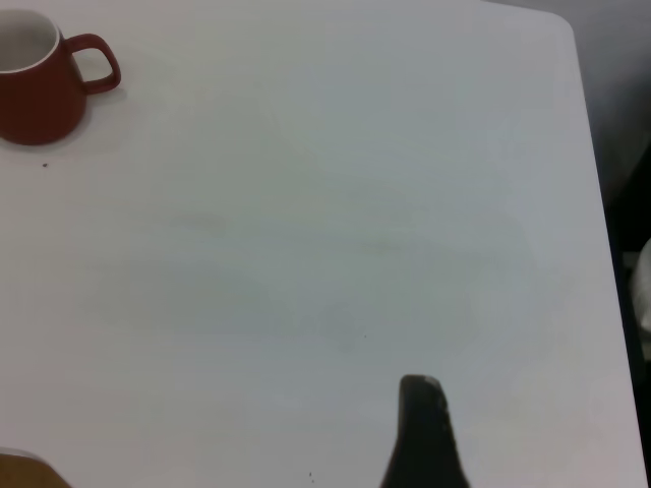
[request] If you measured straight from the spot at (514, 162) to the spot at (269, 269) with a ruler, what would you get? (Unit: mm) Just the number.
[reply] 260
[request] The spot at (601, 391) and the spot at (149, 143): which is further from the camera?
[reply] spot at (149, 143)
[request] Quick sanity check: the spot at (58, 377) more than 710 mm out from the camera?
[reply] no
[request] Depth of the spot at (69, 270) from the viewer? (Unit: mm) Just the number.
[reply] 492
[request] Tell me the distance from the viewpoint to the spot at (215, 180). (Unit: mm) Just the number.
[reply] 547
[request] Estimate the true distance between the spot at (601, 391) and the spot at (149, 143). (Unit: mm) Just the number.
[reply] 432
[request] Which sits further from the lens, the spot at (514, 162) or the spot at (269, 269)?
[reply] spot at (514, 162)
